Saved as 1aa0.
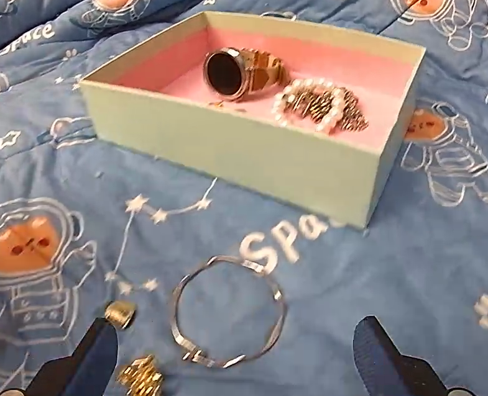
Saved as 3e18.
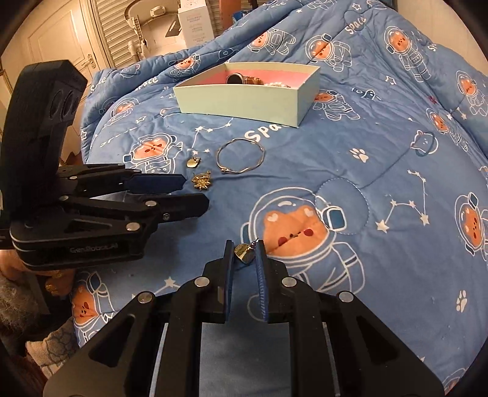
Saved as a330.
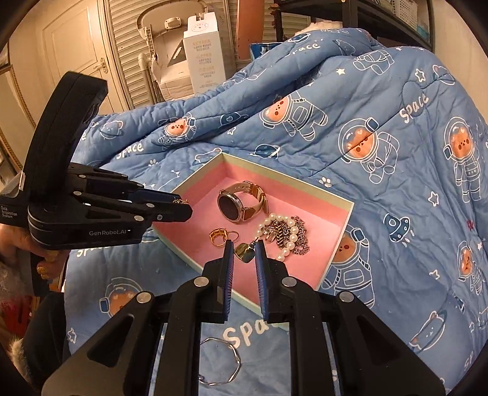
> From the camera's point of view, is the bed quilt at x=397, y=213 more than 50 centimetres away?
no
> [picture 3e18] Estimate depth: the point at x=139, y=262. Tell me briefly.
Approximately 12.0 centimetres.
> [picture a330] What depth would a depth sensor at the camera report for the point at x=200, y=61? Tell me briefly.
The camera is 46.4 centimetres from the point at x=200, y=61.
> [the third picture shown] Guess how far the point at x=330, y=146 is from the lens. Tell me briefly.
26.7 centimetres from the camera.
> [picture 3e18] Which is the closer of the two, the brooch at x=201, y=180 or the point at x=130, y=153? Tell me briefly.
The brooch at x=201, y=180 sits closer.
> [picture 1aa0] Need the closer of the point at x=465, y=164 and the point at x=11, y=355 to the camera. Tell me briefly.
The point at x=11, y=355 is closest.
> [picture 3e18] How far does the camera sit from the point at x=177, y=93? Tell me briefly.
The camera is 25.1 centimetres from the point at x=177, y=93.
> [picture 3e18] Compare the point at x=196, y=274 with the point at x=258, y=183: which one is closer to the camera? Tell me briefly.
The point at x=196, y=274, it seems.
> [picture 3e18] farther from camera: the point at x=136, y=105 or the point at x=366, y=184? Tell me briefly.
The point at x=136, y=105, it's more distant.
